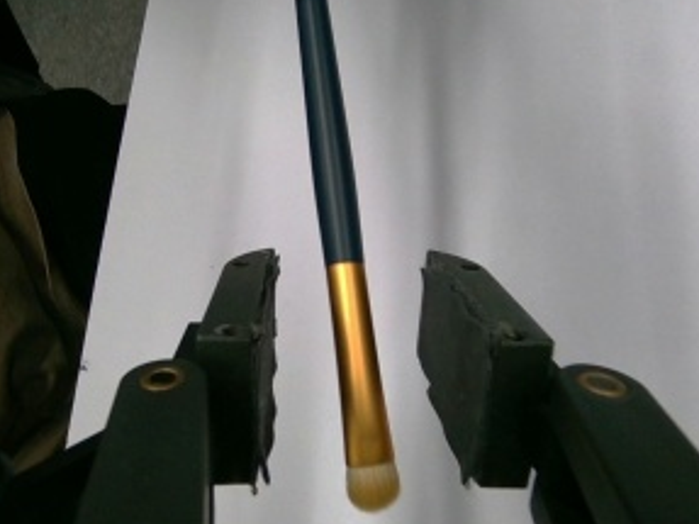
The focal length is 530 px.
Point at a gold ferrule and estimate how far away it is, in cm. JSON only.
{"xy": [366, 430], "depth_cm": 7.8}
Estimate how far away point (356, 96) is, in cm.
21.6
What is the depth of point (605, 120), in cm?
20.0
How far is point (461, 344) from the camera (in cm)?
7.8
